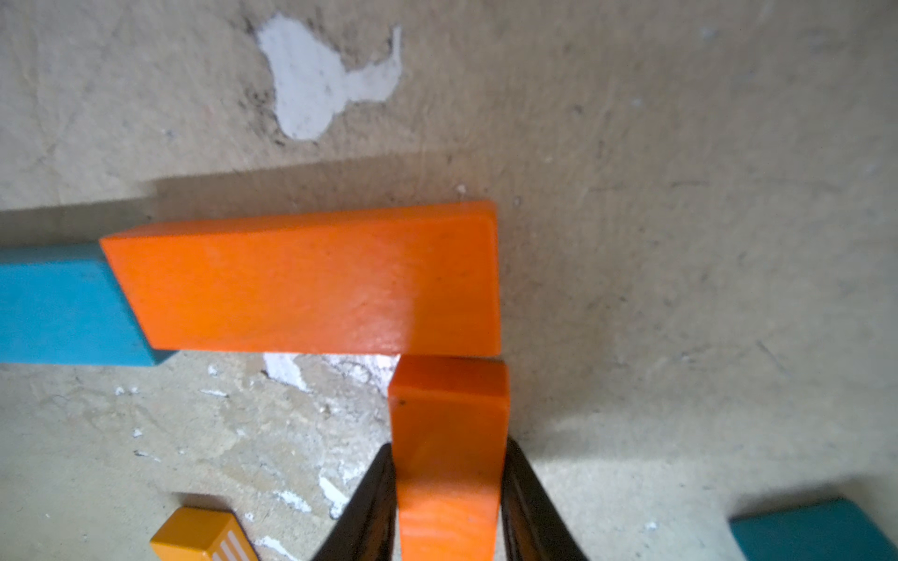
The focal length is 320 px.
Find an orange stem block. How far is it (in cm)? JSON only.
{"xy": [450, 412], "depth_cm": 7.5}
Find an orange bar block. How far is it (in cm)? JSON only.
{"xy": [312, 276], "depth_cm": 6.5}
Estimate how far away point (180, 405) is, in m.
0.11
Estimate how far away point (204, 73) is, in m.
0.07
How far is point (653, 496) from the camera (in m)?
0.09
